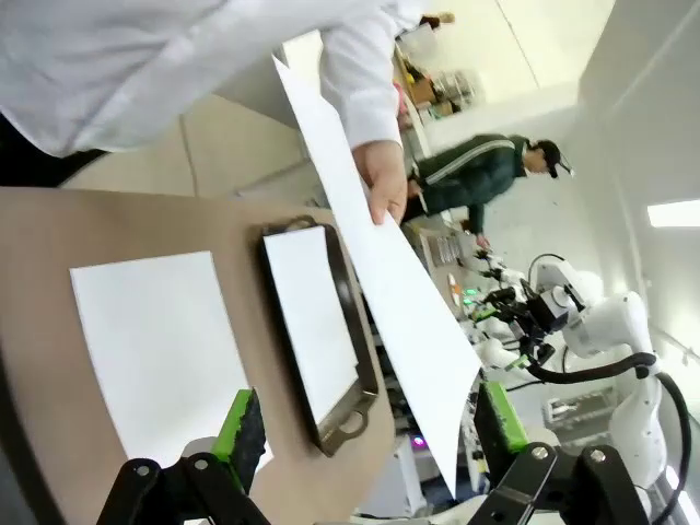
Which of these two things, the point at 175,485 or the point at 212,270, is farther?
the point at 212,270

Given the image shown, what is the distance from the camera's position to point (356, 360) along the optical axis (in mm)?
810

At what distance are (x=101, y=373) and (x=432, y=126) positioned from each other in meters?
3.92

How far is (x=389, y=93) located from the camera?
0.45 m

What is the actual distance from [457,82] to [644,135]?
258.0cm

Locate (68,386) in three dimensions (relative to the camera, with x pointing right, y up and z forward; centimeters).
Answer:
(-24.1, -10.2, 27.0)

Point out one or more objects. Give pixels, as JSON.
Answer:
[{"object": "held sheet", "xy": [372, 251]}]

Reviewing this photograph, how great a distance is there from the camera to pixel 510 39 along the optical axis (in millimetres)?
3939

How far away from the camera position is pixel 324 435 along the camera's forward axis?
2.063ft

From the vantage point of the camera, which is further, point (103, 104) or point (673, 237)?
point (673, 237)

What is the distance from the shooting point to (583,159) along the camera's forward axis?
3.54 metres

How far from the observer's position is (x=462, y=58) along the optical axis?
4.25 metres

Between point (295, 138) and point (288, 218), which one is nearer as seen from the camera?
point (288, 218)

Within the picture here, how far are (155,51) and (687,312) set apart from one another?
3.13 m

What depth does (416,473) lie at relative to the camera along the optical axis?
2.19 m

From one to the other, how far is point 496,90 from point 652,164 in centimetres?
248.6

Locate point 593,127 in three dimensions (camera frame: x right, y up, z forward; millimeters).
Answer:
(2196, 1261, 2953)

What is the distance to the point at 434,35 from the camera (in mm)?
4315
